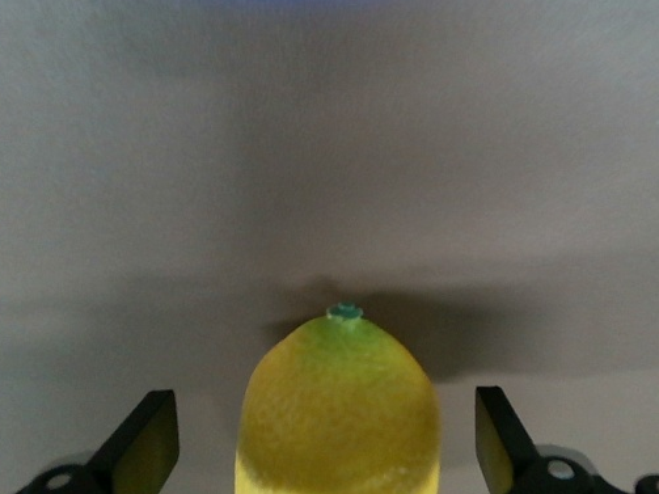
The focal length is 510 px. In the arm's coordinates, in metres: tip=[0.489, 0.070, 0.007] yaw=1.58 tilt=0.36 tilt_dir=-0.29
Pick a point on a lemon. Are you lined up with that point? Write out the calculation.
Lemon: at (338, 434)
Where the gripper would land: (334, 362)
Gap right in the picture ≈ 0.009 m
Gap up in the picture ≈ 0.021 m, ignoring height (the point only appears below the landing spot because of the viewpoint)
Picture right, in the arm's axes = (cos(yaw), sin(yaw)) = (cos(1.58), sin(1.58)) = (-0.009, 1.000)
Picture up, in the arm's axes = (-sin(yaw), cos(yaw)) = (-1.000, -0.009)
Move = gap right × picture right + gap up × picture up = 0.009 × (-0.009, 1.000) + 0.021 × (-1.000, -0.009) = (-0.021, 0.009) m
New position = tip + move = (0.489, 0.070) + (-0.021, 0.009) = (0.468, 0.079) m
Distance to move = √((-0.021)² + 0.009²) = 0.023 m
Lined up (within 0.02 m)? 0.023 ≥ 0.02, so no
